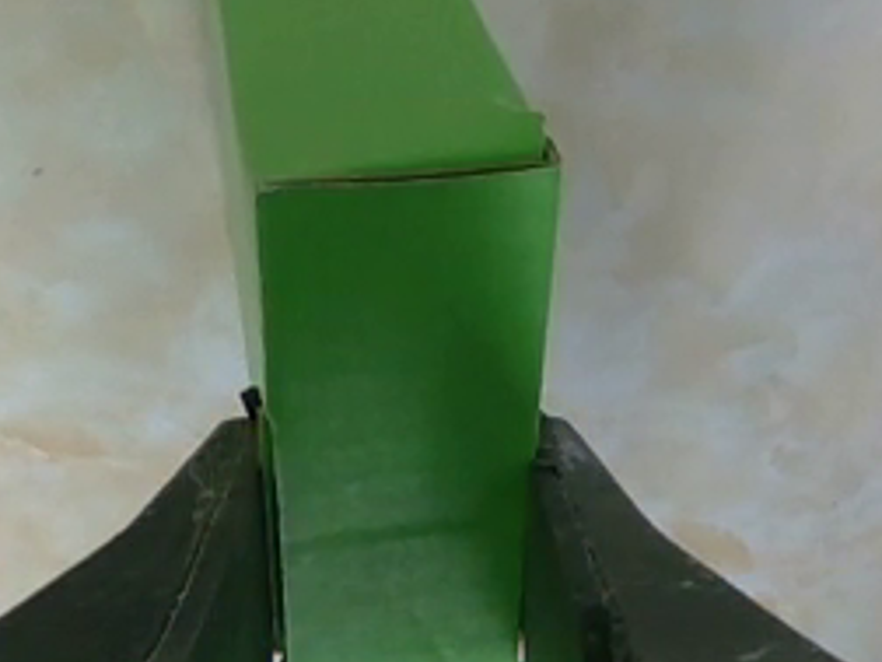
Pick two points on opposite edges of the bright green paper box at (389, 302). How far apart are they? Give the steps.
True size: about 2.5 cm
Endpoints: (245, 317), (548, 287)
Size in pixels = sqrt((548 - 245)^2 + (317 - 287)^2) = 304 px
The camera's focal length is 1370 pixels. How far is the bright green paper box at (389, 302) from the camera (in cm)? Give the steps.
Distance from the camera = focal length * true size / size in pixels = 1370 * 2.5 / 304 = 11.3 cm
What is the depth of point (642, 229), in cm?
27.7
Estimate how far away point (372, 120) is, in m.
0.11
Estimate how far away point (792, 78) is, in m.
0.27
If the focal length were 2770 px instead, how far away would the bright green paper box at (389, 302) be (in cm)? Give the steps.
Distance from the camera = focal length * true size / size in pixels = 2770 * 2.5 / 304 = 22.8 cm
